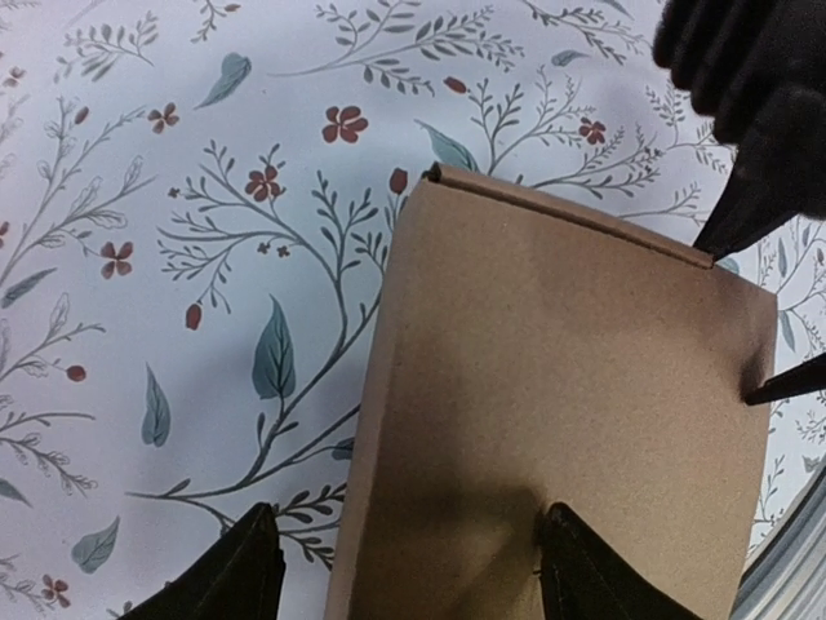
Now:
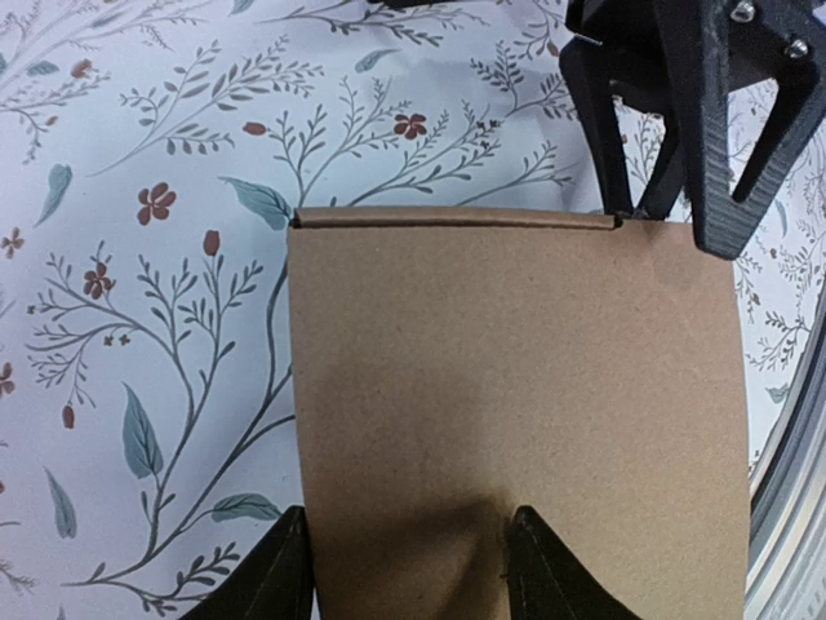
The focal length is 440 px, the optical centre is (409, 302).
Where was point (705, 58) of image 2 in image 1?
moved
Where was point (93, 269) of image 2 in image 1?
[261, 170]
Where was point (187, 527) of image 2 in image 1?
[301, 459]
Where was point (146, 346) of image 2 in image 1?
[307, 264]
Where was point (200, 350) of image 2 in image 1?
[366, 283]
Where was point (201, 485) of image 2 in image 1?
[331, 418]
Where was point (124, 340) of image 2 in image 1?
[283, 252]
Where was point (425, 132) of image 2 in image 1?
[603, 141]
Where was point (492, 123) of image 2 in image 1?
[656, 151]
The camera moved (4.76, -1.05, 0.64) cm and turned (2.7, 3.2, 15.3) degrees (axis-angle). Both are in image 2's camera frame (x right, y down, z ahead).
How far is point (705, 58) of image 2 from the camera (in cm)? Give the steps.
In image 1: it moved, so can't triangulate
Estimated depth ≈ 7.5 cm
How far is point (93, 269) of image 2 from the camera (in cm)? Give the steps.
In image 1: (261, 170)
Lens distortion: too large to triangulate
Estimated depth ≈ 13.2 cm
